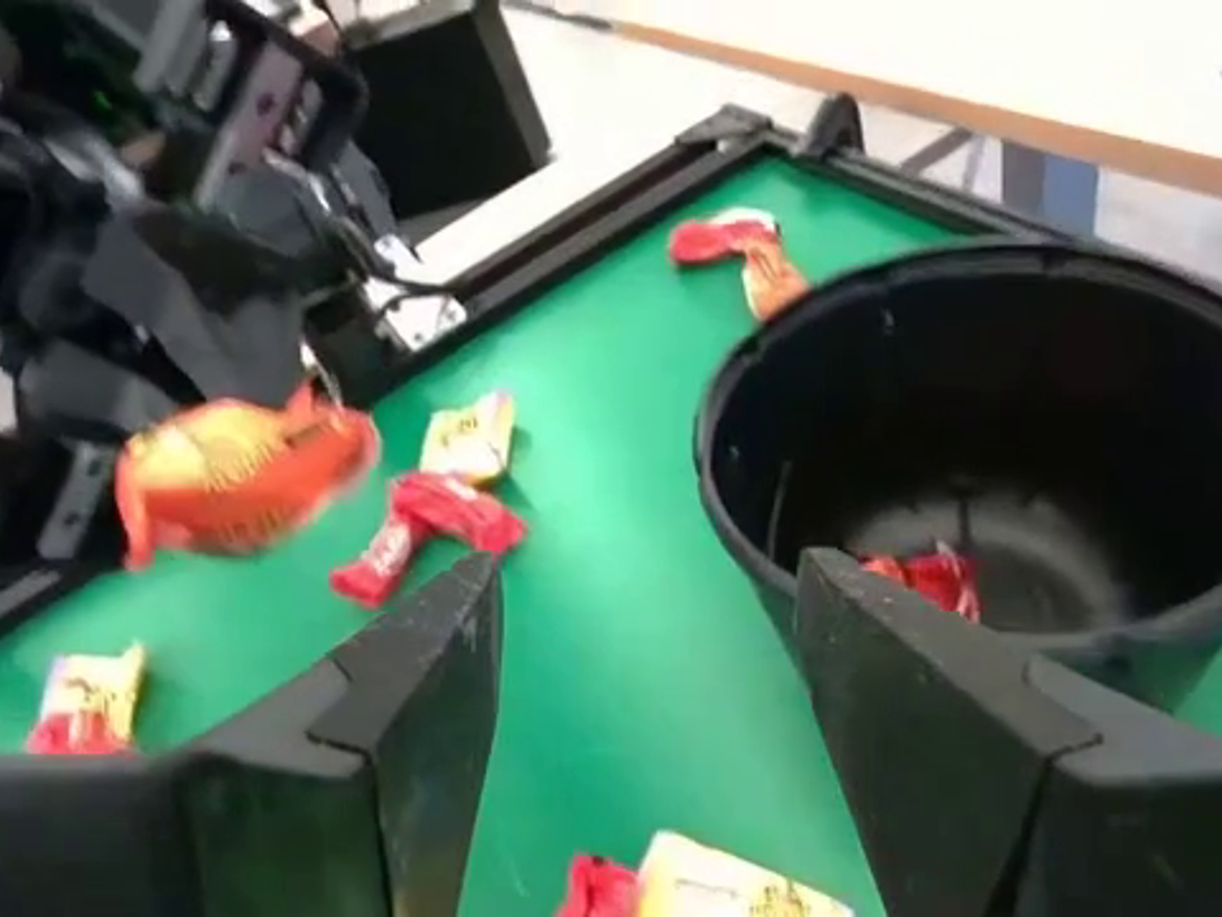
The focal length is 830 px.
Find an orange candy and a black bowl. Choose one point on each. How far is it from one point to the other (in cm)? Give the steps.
Orange candy: at (240, 472), depth ~ 16.6 cm
Black bowl: at (1029, 436), depth ~ 34.7 cm
Offset in the image plane ~ 26.1 cm
Depth offset = 34.7 - 16.6 = 18.1 cm
Distance = sqrt(offset in the image plane**2 + depth offset**2) = sqrt(26.1**2 + 18.1**2) = 31.8 cm
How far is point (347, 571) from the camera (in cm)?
47.1
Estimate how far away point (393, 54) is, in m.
2.364
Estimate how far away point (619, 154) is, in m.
0.728
